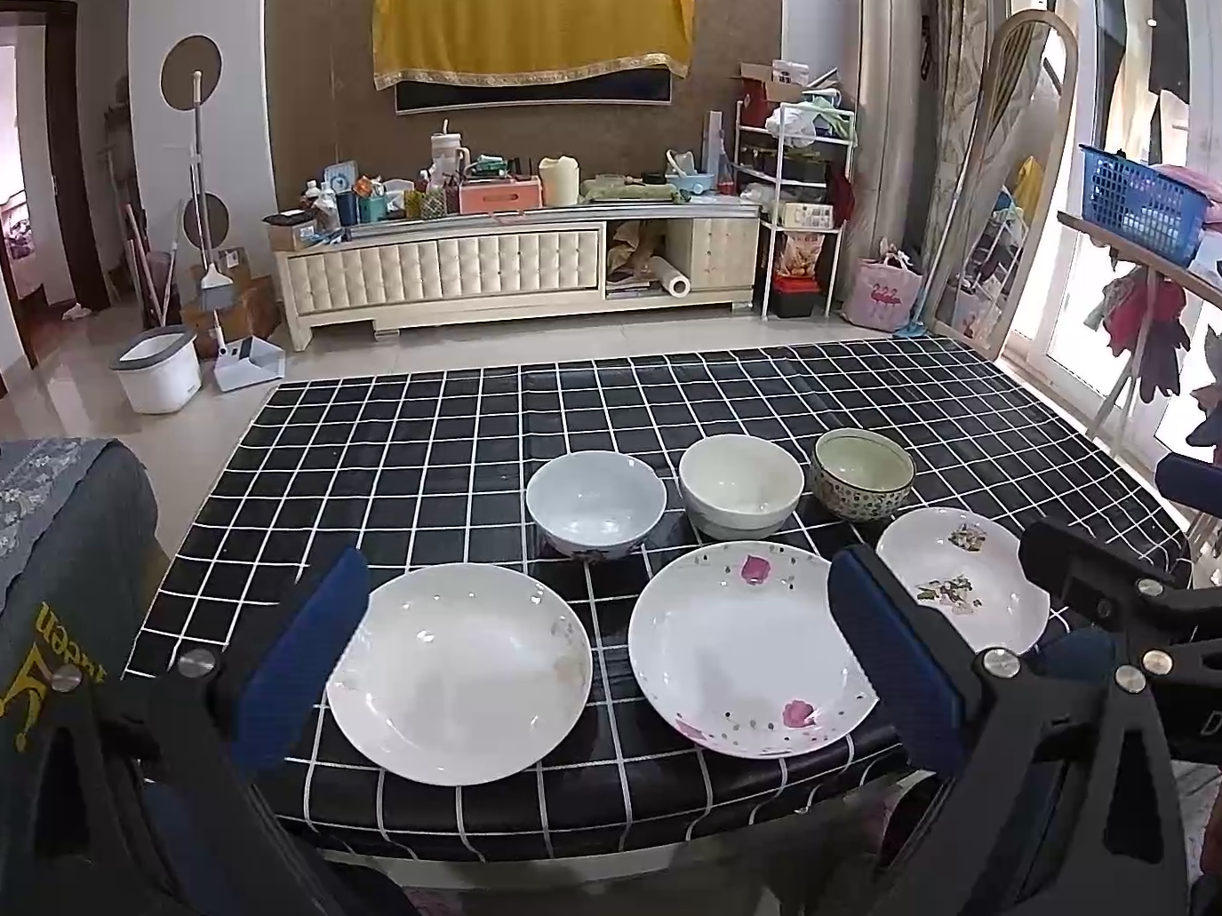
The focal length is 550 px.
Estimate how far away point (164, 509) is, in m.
0.97
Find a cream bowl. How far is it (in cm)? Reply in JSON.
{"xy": [741, 485], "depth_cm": 46.5}
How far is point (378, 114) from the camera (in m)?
1.66
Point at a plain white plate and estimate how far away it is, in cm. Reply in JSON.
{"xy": [459, 670], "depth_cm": 31.5}
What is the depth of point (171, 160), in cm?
149.7
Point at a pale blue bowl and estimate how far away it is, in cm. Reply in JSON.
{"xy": [595, 514], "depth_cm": 43.7}
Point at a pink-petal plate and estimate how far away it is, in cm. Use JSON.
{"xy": [753, 648], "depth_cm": 33.2}
